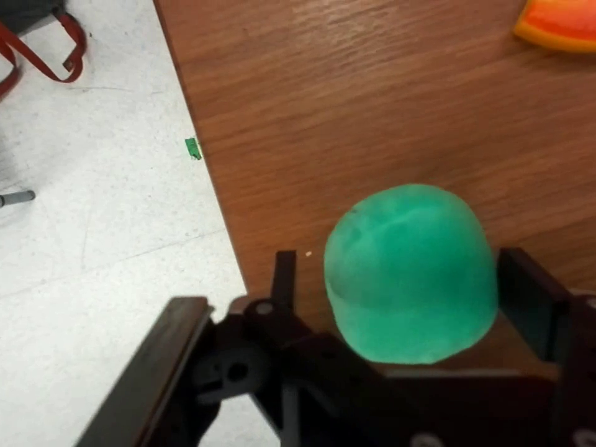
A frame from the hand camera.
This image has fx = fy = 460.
**Question:** How far is the toy at (409, 279) from where the picture was taken? Answer in a sentence.
**Answer:** The camera's distance to the toy at (409, 279) comes out to 143 mm.

**Question:** Tell me the distance from the viewpoint to the spot at pixel (94, 230). Answer in a sentence.
**Answer:** From where the picture was taken, the spot at pixel (94, 230) is about 1080 mm away.

**Question:** How much more distant from the viewpoint is the spot at pixel (28, 359) than the spot at pixel (262, 221)? Answer in a sentence.
**Answer:** The offset in depth of the spot at pixel (28, 359) relative to the spot at pixel (262, 221) is 988 mm.

**Question:** From where this photo was taken, how far away is the spot at pixel (22, 309)? Answer in a sentence.
**Answer:** From where the picture was taken, the spot at pixel (22, 309) is about 1170 mm away.

